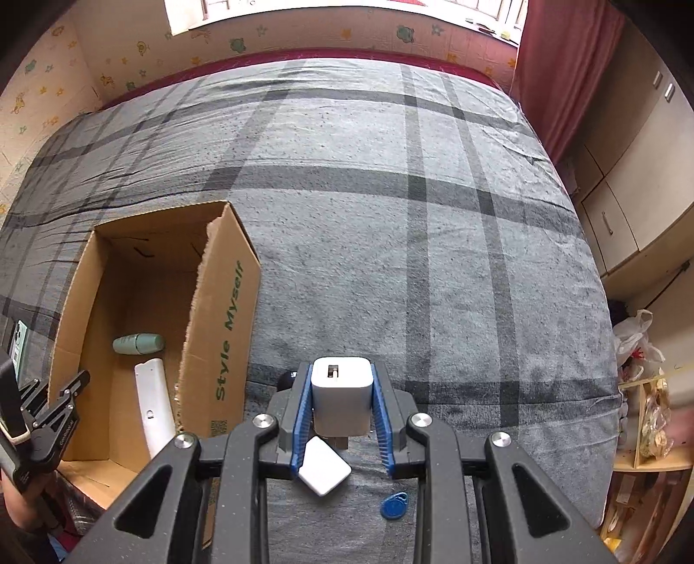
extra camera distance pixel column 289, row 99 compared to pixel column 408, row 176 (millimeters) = 92
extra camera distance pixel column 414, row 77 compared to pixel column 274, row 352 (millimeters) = 232
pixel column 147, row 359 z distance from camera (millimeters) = 267
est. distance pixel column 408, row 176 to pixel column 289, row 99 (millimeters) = 352
